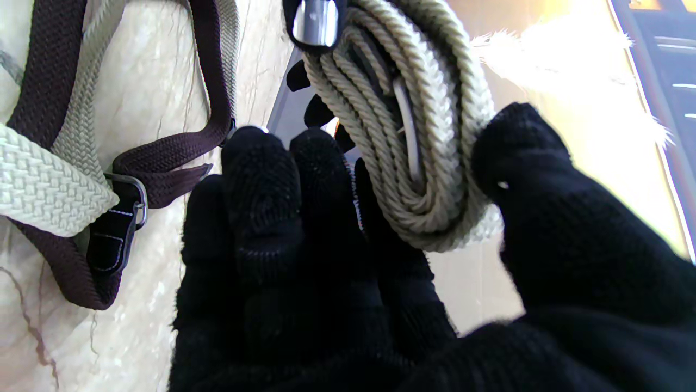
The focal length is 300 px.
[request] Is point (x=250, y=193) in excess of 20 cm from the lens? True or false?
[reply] False
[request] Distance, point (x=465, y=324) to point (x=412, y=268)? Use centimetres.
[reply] 33.4 cm
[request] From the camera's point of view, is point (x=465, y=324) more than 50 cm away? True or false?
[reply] False
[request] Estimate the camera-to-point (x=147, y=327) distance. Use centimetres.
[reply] 31.8 cm
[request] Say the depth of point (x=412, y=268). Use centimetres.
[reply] 10.4 cm
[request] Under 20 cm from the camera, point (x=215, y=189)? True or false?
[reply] True
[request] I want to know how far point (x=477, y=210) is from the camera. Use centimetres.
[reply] 8.7 cm
